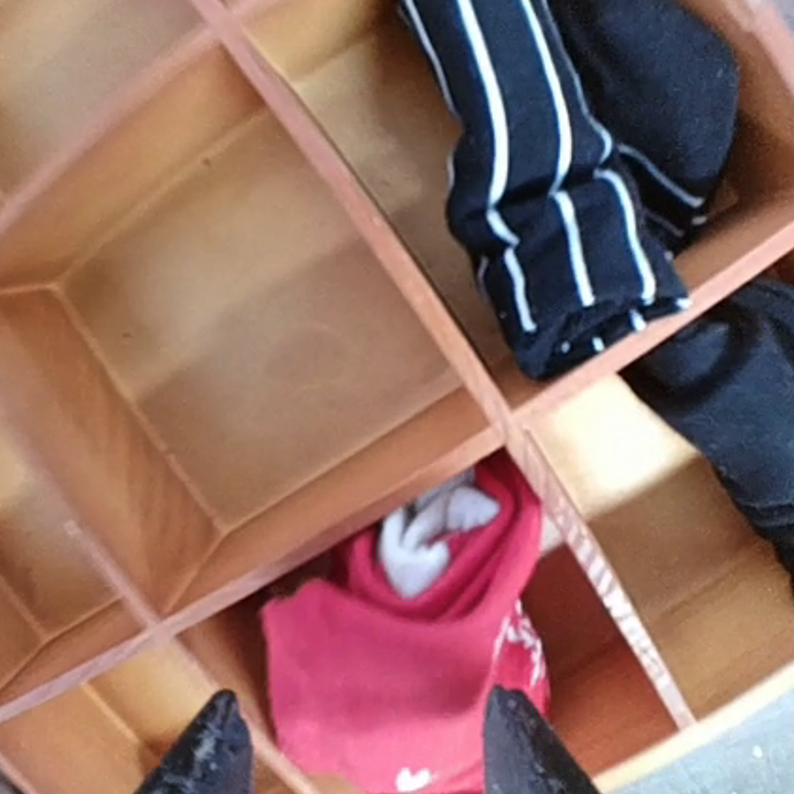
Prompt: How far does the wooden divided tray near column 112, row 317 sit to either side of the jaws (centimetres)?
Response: Left: 7 centimetres

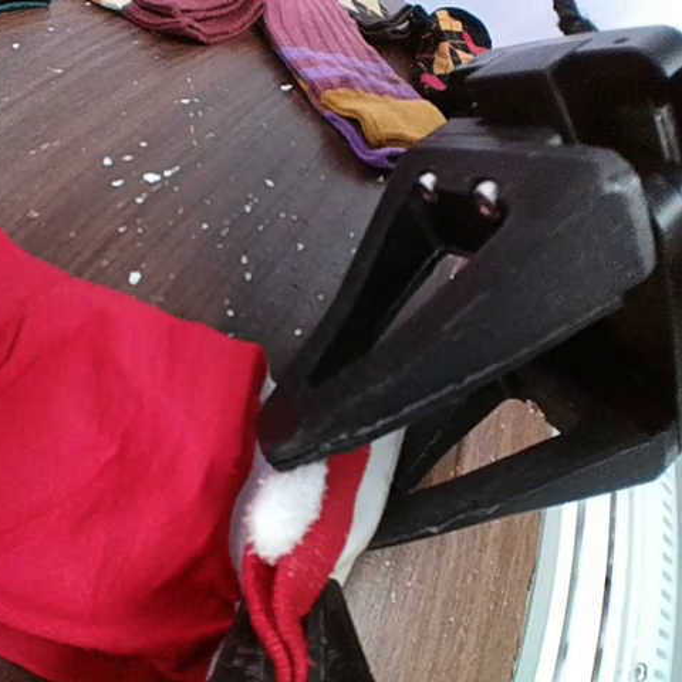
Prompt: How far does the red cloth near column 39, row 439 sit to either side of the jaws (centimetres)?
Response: Left: 5 centimetres

